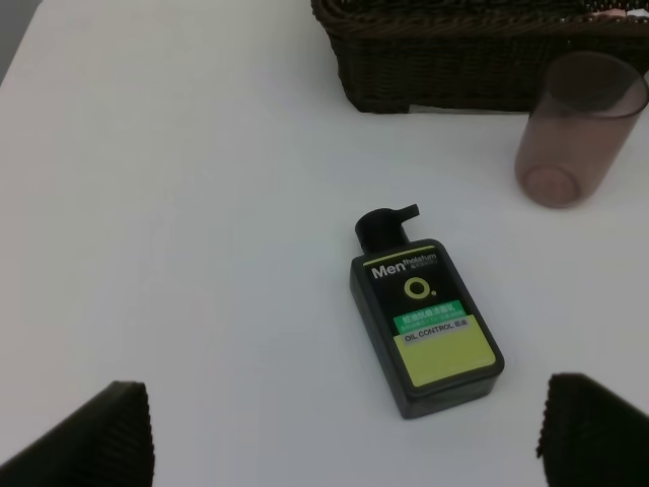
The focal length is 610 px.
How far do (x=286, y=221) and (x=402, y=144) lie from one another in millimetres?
129

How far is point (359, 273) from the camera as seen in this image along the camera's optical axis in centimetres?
39.9

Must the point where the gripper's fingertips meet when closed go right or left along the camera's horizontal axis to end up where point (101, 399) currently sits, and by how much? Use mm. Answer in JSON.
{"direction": "left", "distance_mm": 44}

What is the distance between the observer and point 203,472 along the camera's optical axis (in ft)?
1.18

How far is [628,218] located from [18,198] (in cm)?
47.4

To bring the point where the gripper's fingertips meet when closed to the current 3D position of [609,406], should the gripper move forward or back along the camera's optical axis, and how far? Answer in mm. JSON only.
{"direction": "back", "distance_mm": 21}

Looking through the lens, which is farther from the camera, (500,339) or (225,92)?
(225,92)

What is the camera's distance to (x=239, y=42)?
24.08 inches

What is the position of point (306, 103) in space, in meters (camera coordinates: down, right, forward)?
(-0.128, -0.021, 0.558)

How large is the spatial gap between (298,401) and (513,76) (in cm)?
30.8

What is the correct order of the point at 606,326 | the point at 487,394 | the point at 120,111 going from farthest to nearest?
the point at 120,111, the point at 606,326, the point at 487,394

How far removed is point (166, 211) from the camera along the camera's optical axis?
1.573ft

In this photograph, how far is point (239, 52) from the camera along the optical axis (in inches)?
23.72

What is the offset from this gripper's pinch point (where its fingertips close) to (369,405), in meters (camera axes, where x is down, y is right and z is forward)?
(0.070, 0.022, 0.262)

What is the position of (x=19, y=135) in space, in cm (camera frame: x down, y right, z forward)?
(-9.4, -26.3, 52.8)

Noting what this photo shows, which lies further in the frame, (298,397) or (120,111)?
(120,111)

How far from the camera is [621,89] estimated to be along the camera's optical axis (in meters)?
0.42

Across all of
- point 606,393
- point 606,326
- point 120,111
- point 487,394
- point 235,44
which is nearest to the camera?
point 606,393

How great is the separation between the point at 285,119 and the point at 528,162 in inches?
8.31

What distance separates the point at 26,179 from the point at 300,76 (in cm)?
25.4

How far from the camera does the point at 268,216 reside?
478 mm

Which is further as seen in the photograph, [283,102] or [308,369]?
[283,102]

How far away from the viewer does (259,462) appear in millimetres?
364

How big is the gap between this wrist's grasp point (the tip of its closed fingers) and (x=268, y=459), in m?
0.26

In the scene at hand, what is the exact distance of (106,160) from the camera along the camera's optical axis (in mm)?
511

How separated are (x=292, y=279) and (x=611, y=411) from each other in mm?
350

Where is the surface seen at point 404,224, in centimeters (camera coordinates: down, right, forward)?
(-1.6, 5.8, 47.4)
